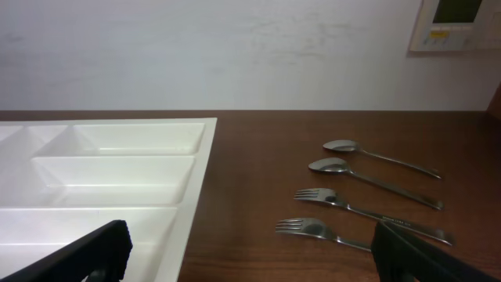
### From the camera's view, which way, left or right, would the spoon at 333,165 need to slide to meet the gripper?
Left

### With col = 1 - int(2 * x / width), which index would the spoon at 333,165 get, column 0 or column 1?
Column 0

